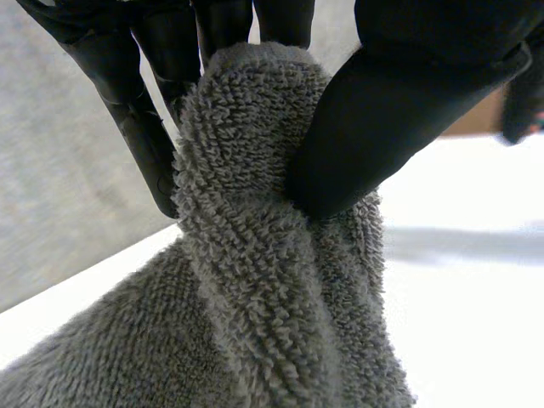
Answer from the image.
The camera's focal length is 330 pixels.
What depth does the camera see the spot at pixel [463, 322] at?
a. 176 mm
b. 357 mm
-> b
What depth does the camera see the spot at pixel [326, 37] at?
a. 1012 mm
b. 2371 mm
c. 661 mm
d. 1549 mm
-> a
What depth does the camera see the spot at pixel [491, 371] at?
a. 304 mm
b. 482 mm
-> a
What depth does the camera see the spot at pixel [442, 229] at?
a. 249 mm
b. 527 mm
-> b
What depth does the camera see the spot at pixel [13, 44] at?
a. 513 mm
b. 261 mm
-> a
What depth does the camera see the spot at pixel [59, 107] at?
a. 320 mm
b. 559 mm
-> b
